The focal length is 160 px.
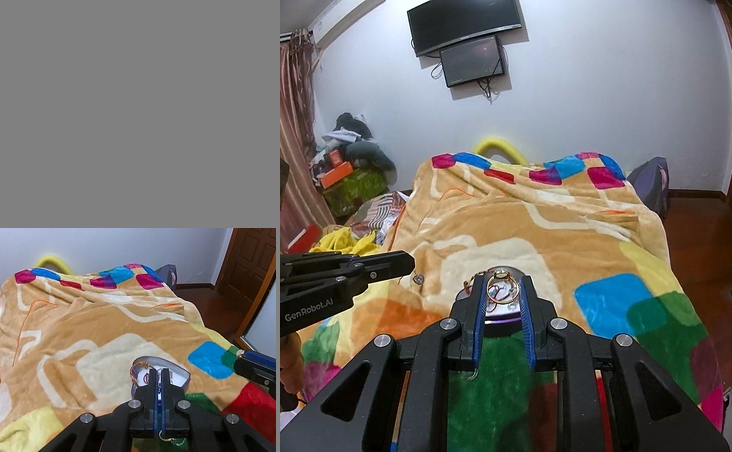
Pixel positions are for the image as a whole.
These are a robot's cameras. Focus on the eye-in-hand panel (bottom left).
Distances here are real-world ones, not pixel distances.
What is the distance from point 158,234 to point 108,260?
553 mm

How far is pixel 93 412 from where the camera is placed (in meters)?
0.215

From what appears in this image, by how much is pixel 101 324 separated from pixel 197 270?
1.899 metres

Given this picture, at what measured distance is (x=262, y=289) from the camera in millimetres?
824

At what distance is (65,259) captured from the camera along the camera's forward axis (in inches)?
44.05

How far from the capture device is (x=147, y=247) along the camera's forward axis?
134.2 centimetres

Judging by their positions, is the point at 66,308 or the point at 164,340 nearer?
the point at 164,340

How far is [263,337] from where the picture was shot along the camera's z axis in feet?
3.129

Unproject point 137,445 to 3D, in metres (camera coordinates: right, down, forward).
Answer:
(-0.006, 0.145, 0.178)

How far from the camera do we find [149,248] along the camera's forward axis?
1.356 m

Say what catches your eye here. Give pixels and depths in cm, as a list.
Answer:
- patterned fleece blanket [83,336]: 32.3 cm
- purple heart-shaped tin [182,370]: 25.5 cm
- wooden door [260,234]: 103.1 cm

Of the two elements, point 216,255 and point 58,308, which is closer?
point 58,308

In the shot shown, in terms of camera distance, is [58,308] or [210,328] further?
[210,328]

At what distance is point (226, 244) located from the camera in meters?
1.539

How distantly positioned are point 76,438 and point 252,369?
0.143 m

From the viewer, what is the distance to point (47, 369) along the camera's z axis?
0.255 m

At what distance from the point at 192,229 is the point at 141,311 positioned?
156.2 centimetres

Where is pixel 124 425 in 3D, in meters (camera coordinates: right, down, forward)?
(-0.008, 0.042, 0.068)
